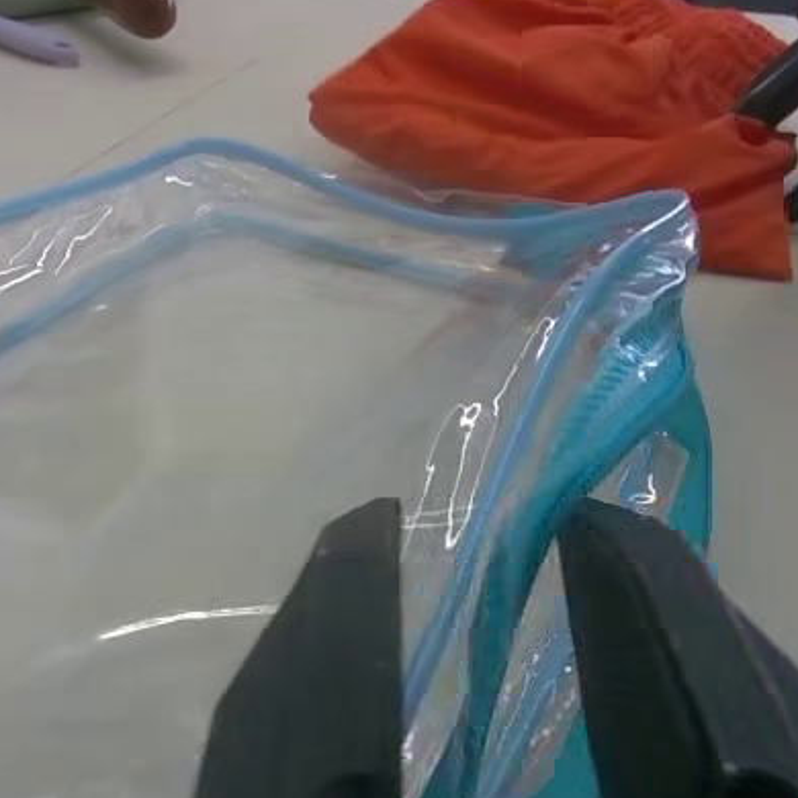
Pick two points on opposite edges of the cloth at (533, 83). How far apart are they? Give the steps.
Actual size ≈ 17.1 cm
Opposite edges: (384, 39), (792, 161)
Apparent size = √((792 − 384)² + (161 − 39)²) = 426 px
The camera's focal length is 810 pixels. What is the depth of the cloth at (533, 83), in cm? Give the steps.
Distance = focal length × actual size ÷ apparent size = 810 × 17.1 ÷ 426 = 32.5 cm
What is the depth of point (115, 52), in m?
0.476
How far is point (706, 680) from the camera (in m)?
0.063
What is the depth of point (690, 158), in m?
0.310
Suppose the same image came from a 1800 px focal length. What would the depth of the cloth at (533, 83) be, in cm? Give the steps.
Distance = focal length × actual size ÷ apparent size = 1800 × 17.1 ÷ 426 = 72.3 cm
